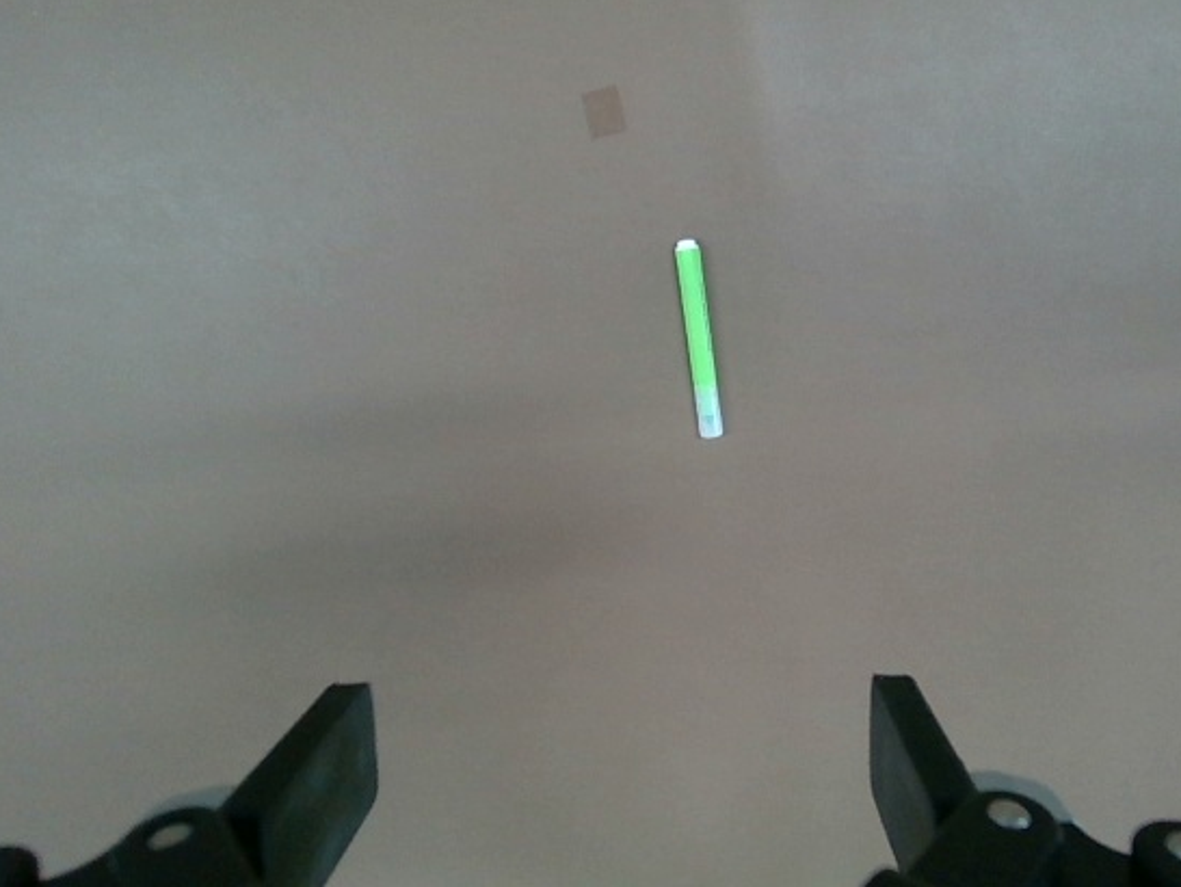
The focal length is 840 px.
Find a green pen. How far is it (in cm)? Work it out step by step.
Location: (688, 254)
Edges: (686, 239), (712, 438)
Apparent span = √((712 − 686)² + (438 − 239)²) = 201 px
True span ≈ 13.5 cm
Distance = focal length × true span ÷ apparent span = 840 × 13.5 ÷ 201 = 56.4 cm
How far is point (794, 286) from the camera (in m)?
0.557
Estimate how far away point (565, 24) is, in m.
0.531
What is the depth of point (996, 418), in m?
0.569
